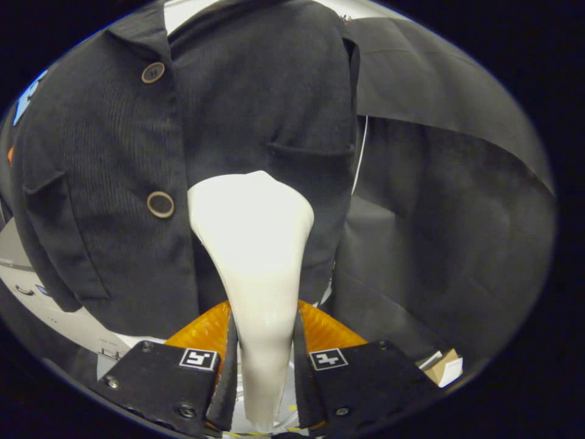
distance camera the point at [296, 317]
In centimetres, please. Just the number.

10.8

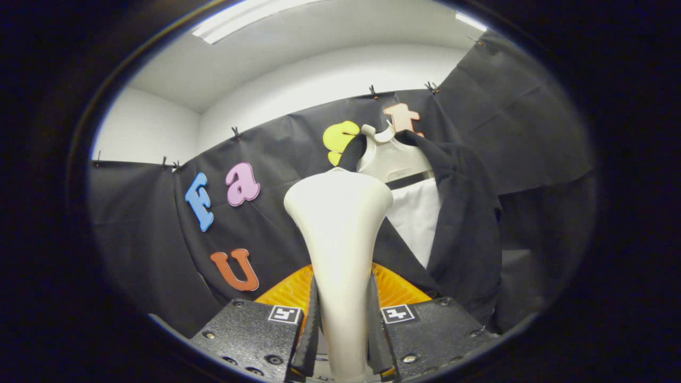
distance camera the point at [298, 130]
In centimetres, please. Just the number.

73.1

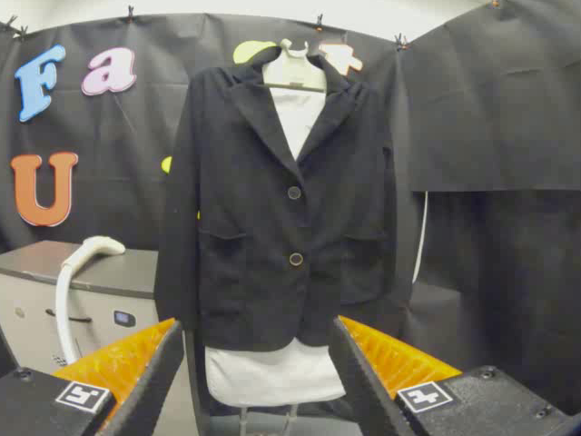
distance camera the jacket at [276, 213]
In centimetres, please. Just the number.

49.3

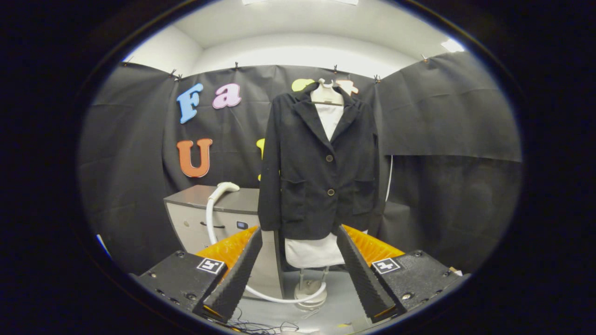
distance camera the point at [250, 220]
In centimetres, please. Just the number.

48.6

